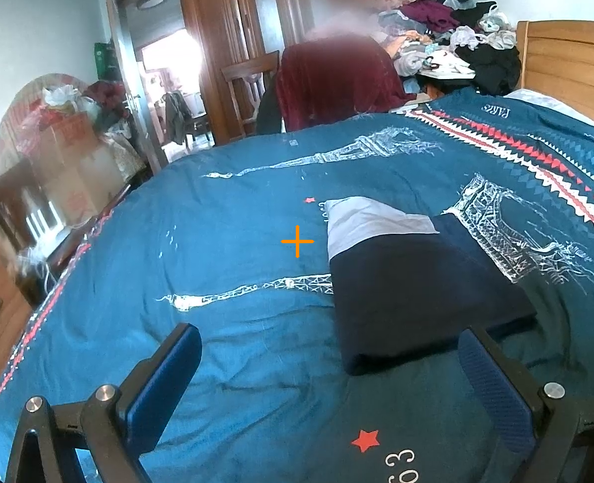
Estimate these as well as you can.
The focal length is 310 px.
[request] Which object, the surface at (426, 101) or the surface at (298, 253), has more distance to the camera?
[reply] surface at (426, 101)
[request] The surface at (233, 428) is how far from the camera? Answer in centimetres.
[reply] 30.7
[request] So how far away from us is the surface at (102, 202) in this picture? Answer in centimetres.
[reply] 149.3
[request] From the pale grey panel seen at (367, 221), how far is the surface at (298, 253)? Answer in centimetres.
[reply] 14.4
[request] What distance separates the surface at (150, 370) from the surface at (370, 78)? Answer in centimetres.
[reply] 166.4
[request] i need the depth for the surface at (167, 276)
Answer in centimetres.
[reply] 57.4
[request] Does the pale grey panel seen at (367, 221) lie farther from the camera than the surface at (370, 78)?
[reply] no
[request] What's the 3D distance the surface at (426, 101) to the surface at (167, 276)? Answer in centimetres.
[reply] 150.2
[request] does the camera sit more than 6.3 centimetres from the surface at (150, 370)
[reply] yes
